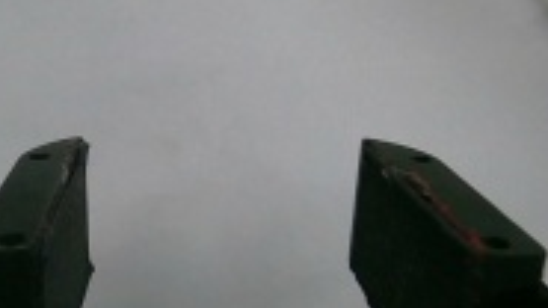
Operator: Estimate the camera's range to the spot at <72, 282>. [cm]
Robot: 8.6 cm.
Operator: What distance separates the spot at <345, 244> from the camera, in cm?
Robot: 17.0 cm.
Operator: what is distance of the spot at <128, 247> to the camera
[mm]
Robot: 154 mm.
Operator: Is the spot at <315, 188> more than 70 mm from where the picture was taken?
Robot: Yep.
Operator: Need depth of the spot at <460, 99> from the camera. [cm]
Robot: 20.9 cm.
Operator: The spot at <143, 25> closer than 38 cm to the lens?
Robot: Yep.
